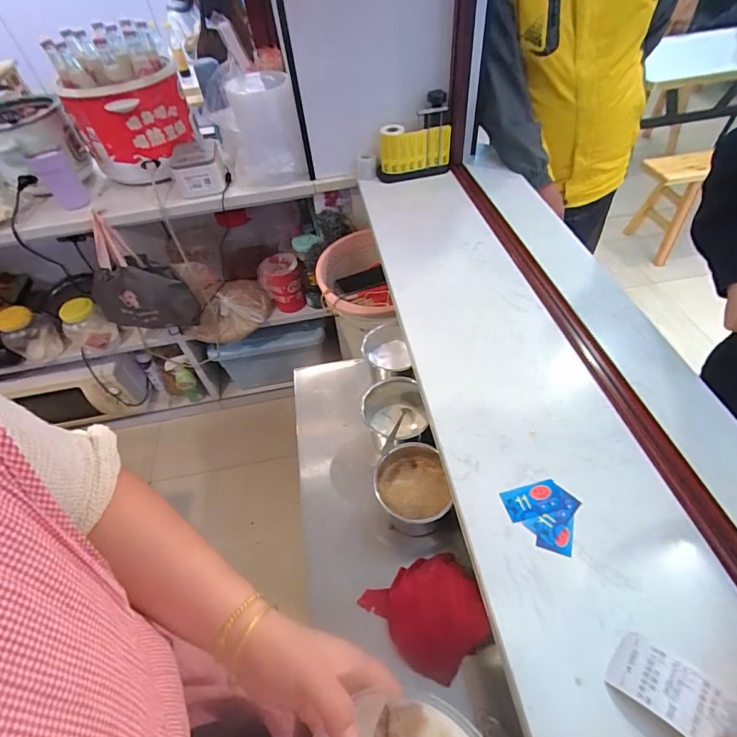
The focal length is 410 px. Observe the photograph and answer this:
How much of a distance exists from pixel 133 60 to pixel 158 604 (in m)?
0.983

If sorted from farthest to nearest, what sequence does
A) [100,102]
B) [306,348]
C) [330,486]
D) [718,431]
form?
[306,348] > [100,102] > [330,486] > [718,431]

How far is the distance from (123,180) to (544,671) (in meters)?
1.174

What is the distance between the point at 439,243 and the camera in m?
0.815

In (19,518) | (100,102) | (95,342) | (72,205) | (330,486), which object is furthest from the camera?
(95,342)

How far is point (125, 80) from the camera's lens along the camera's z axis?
2.744 feet

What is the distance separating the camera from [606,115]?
2.785 feet

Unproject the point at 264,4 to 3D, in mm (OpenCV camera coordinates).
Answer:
(-207, -723, 817)

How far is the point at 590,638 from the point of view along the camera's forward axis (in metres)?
0.399

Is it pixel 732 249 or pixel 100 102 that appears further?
pixel 100 102

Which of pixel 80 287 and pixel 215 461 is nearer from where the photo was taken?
pixel 80 287

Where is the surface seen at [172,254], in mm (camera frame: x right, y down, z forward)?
(-574, -333, 1202)

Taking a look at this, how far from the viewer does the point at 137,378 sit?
1.405 metres

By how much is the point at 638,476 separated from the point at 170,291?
1.043 m

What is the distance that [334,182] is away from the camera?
0.982m

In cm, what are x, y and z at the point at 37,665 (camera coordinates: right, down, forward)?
(-13.5, 12.1, 16.7)

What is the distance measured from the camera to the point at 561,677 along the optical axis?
386mm

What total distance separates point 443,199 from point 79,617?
0.885 meters

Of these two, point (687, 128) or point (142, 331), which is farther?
point (687, 128)

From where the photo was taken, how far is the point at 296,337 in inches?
55.82

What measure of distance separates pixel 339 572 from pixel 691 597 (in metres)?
0.408

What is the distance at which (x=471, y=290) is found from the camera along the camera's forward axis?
716mm

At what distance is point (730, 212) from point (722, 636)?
1.745 feet
